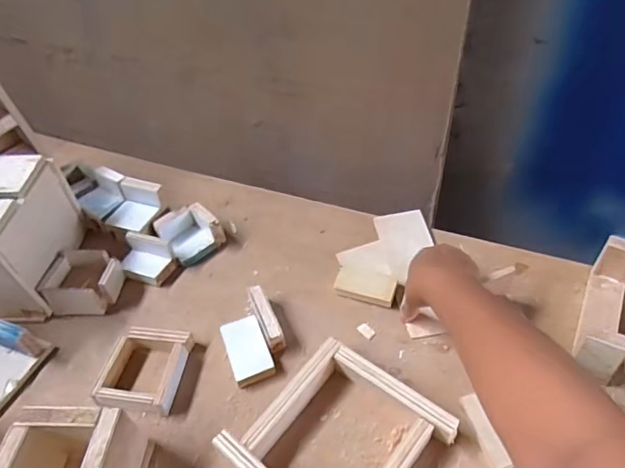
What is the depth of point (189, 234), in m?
0.641
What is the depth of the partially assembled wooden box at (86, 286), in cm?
60.7
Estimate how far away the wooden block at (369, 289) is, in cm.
60.4
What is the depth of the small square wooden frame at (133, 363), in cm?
53.5
